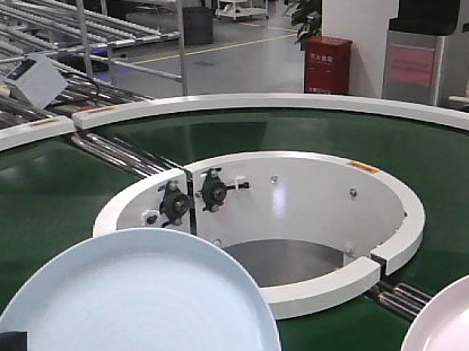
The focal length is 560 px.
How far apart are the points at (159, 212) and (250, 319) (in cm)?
85.7
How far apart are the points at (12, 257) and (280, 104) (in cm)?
105.3
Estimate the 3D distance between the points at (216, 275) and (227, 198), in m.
0.960
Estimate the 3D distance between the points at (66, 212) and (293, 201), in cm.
52.7
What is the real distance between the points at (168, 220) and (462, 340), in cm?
91.7
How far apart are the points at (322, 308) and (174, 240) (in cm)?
49.0
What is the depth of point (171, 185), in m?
1.207
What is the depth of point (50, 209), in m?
1.173
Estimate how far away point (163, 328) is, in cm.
37.2
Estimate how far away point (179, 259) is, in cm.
39.0
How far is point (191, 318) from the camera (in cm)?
37.5
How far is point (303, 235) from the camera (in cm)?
141.7
